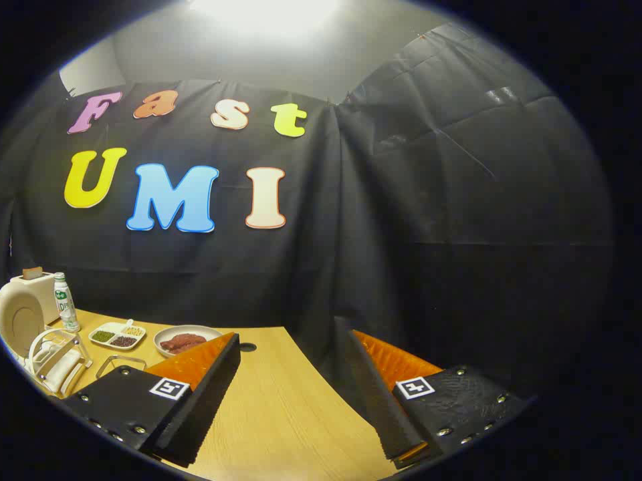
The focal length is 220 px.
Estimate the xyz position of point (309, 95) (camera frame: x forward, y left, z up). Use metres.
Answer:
(1.092, 0.040, 1.056)

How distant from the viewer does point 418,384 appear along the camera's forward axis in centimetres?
6.5

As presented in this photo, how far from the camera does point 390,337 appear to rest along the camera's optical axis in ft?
2.215

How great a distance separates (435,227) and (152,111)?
1330mm

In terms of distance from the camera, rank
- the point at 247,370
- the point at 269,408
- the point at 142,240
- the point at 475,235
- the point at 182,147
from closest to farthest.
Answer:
the point at 269,408 → the point at 247,370 → the point at 475,235 → the point at 142,240 → the point at 182,147

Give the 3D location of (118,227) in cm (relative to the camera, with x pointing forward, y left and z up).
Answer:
(56.0, 75.2, 6.9)

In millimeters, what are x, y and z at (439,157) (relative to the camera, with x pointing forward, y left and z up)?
(593, -390, 308)

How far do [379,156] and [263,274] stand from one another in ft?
2.395

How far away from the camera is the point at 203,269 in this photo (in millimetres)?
723

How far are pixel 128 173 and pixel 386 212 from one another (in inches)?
41.77

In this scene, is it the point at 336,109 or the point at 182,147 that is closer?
the point at 182,147

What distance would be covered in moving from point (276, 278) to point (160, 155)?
30.92 inches

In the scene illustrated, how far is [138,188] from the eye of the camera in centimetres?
61.6

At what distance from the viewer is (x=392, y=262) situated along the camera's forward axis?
0.769 m

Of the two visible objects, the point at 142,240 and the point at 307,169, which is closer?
the point at 142,240

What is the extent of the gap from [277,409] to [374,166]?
95.4 centimetres

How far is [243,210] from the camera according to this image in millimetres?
840

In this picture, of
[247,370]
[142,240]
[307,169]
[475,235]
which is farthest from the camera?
[307,169]

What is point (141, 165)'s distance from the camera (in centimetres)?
62.3

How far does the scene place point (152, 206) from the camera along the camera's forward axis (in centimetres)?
64.7

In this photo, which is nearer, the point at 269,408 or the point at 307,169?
the point at 269,408

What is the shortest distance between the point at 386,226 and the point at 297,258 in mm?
393

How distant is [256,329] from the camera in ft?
1.857
